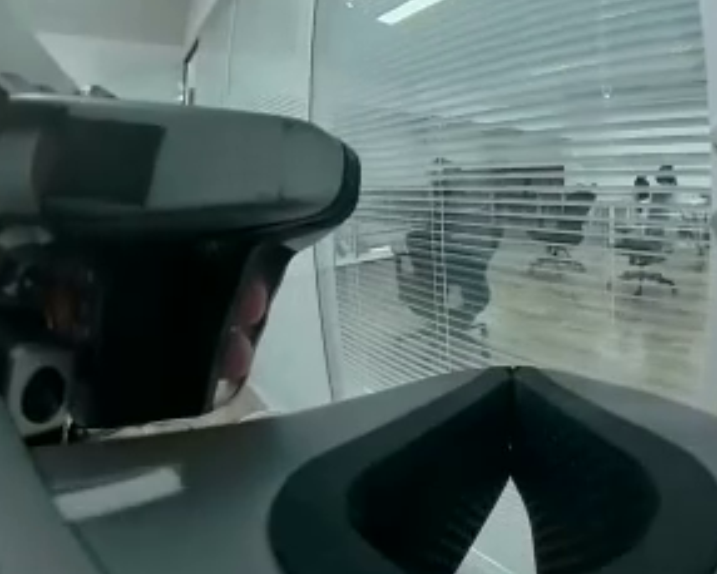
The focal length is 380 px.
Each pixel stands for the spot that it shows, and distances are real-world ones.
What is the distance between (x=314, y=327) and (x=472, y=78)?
0.93 m

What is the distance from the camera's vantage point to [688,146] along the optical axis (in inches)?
12.08

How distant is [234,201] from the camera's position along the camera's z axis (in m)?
0.10

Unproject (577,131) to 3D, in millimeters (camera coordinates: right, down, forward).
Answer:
(295, -215, 435)

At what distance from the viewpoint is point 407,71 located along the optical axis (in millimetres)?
712

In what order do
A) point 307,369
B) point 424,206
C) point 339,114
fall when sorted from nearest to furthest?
point 424,206, point 339,114, point 307,369

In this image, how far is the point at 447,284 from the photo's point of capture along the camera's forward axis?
0.75 m

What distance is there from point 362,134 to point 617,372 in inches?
29.68

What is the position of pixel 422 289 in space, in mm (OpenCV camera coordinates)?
(132, 7, 819)

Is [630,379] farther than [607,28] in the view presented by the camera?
Yes

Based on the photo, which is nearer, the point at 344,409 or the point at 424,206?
the point at 344,409

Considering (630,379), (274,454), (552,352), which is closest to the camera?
(274,454)

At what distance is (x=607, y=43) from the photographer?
0.36 meters

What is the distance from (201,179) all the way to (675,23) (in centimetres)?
51.8

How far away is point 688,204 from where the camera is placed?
0.33m

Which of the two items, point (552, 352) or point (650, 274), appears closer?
point (650, 274)

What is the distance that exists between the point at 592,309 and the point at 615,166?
21.6cm

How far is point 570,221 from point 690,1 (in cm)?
35.2

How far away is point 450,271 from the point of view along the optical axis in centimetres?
73.3

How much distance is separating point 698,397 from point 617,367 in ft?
0.41

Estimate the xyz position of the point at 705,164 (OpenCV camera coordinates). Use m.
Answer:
(0.390, -0.130, 0.293)

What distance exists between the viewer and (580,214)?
466 mm

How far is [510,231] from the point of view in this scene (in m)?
0.58
